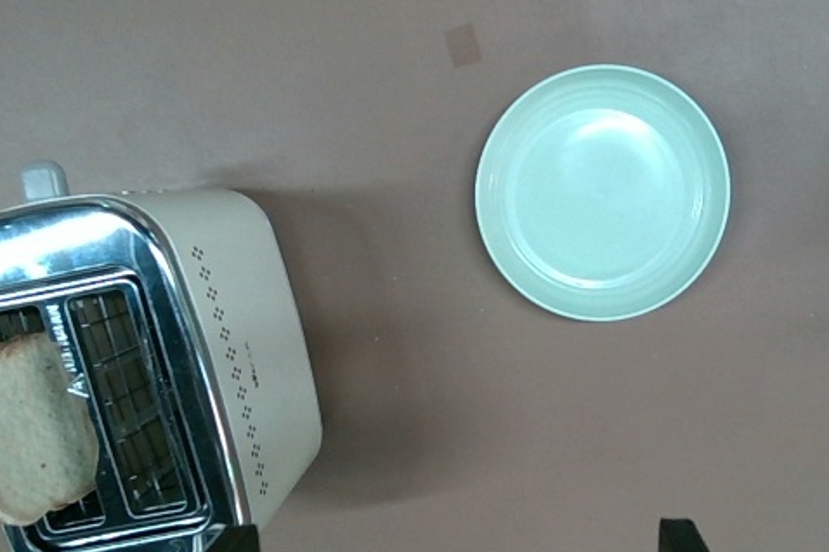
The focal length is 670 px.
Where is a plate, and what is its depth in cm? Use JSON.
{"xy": [602, 169], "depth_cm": 53.8}
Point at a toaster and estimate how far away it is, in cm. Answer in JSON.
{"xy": [160, 292], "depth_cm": 38.1}
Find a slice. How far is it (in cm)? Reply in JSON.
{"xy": [21, 434], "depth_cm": 37.9}
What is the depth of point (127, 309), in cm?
41.6
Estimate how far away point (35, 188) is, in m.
0.43
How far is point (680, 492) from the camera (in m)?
0.59
